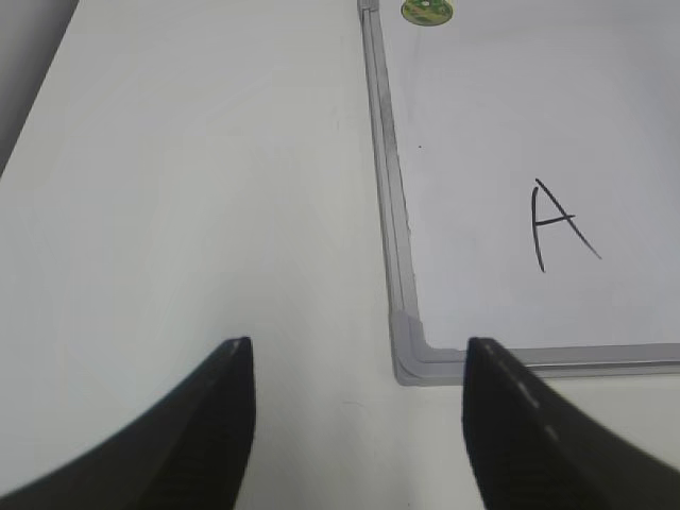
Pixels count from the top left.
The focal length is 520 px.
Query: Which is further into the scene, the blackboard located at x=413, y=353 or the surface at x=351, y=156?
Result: surface at x=351, y=156
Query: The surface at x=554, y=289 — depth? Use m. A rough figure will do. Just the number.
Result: 0.36
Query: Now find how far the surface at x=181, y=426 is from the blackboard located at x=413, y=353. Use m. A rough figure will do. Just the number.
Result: 0.27
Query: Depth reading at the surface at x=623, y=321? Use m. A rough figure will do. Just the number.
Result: 0.35
